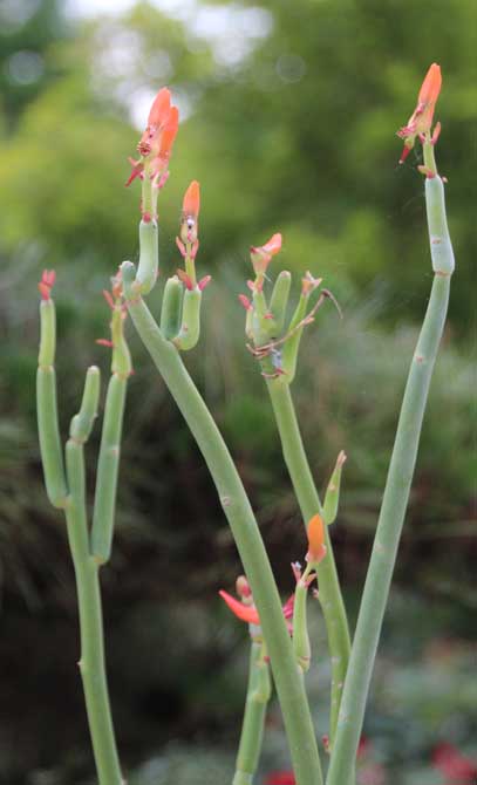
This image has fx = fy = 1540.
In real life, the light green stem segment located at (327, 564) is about 154 millimeters long.
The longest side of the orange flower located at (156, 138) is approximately 39 millimeters.
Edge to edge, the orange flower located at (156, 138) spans 12 millimeters.
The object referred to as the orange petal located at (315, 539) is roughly 19 millimeters long.
